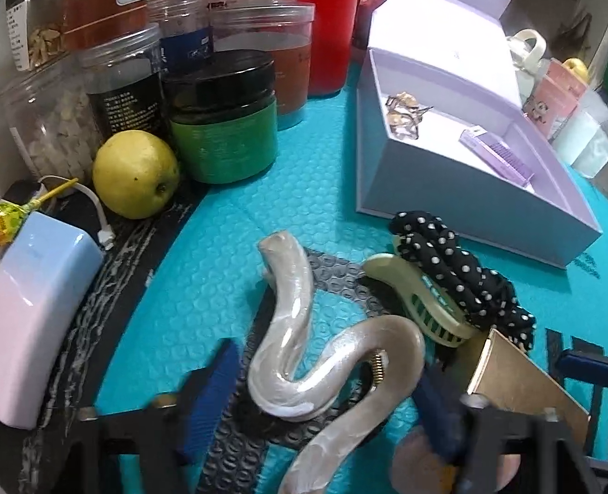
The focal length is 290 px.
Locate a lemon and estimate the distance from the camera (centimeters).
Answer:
(135, 175), 13.4 centimeters

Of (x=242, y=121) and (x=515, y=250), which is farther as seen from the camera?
(x=515, y=250)

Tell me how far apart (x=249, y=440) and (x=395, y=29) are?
421 mm

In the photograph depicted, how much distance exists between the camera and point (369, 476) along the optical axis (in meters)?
0.093

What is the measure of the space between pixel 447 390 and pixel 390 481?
0.057 m

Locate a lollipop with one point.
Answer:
(7, 221)

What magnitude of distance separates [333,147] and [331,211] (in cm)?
7.4

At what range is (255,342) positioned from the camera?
127mm

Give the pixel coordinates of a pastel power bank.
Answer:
(25, 321)

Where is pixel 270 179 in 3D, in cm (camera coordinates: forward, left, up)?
(19.3, 2.3, 4.7)

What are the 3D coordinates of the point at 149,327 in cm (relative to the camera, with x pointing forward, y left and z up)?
(12.5, 7.8, -3.9)

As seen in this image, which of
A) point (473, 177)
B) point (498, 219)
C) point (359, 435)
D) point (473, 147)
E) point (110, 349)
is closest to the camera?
point (359, 435)

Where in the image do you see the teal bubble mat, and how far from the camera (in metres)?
(207, 279), 0.144 metres

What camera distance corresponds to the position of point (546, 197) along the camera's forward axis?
0.224m

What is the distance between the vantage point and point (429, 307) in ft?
0.426

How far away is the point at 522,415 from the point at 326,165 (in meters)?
0.195

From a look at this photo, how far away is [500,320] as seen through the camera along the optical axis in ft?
0.354

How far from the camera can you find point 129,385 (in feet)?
0.348

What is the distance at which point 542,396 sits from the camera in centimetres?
8.2

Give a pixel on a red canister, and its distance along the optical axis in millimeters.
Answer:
(327, 24), 212 millimeters

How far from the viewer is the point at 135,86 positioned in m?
0.137

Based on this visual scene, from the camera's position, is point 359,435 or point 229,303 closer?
point 359,435
